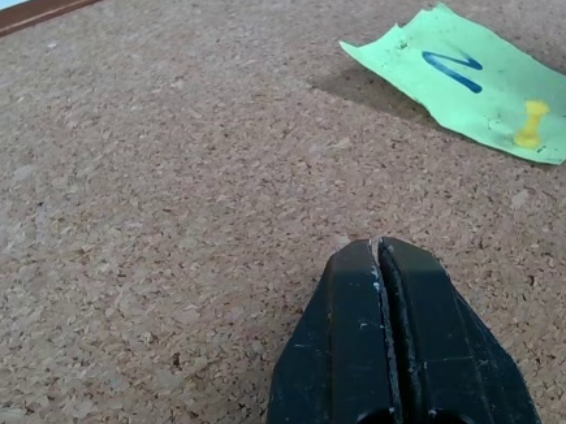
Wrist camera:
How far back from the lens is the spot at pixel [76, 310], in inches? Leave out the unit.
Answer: 4.3
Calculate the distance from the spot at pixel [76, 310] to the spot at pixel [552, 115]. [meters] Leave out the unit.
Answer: 0.140
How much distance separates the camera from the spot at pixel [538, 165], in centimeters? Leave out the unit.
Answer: 13.3
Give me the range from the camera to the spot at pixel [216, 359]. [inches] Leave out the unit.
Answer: 3.9
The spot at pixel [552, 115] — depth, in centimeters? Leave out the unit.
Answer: 14.9
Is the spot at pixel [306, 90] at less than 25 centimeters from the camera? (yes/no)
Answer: Yes.
